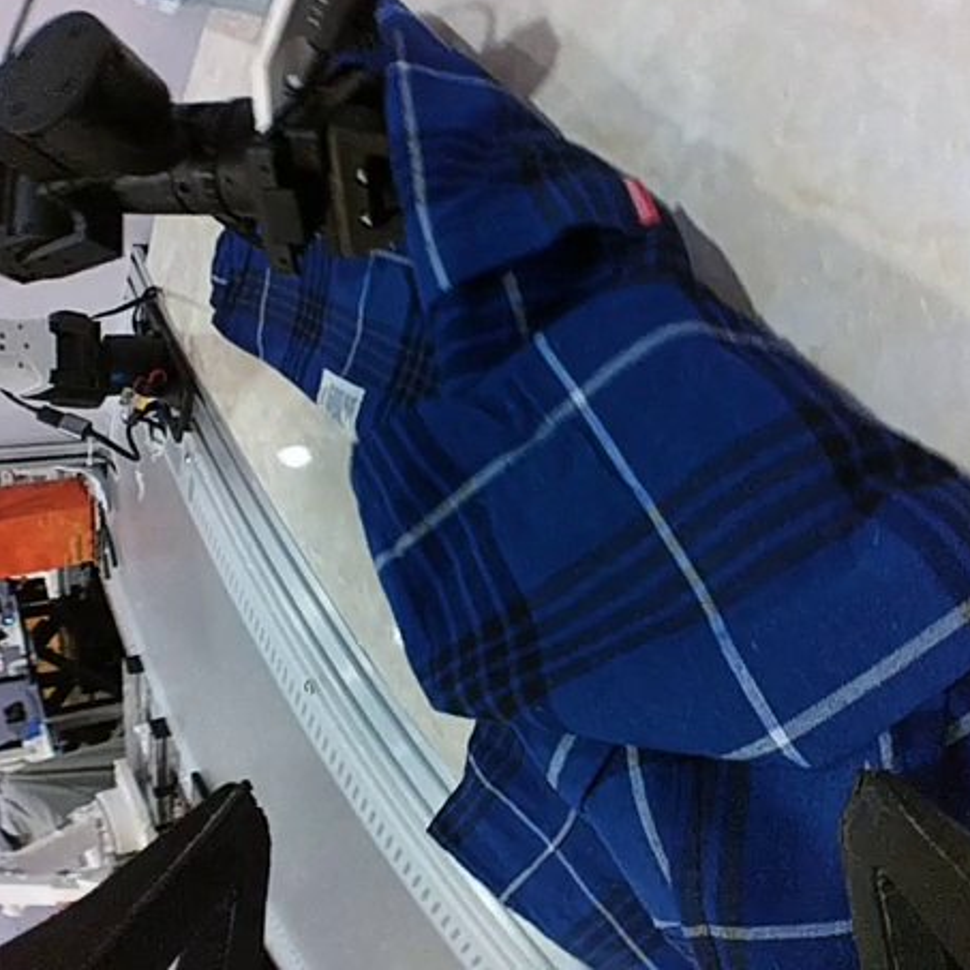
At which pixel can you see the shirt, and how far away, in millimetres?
673,499, 174mm

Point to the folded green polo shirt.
I can't answer that: there isn't a folded green polo shirt in the photo.

